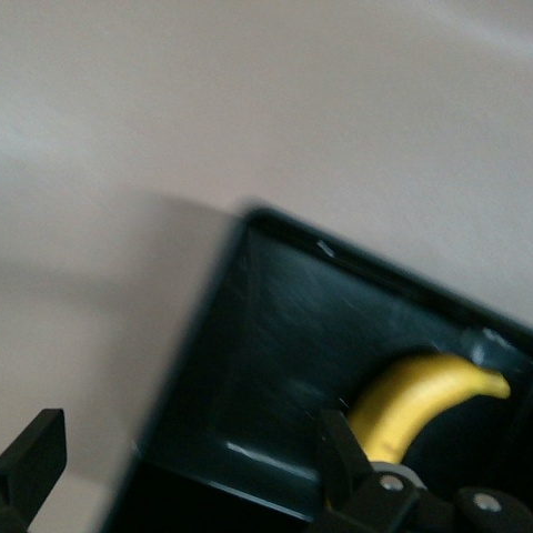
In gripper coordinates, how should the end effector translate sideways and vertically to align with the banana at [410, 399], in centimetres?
right: 15.6 / down: 4.9
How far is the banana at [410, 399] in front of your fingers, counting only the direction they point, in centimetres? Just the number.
15.8
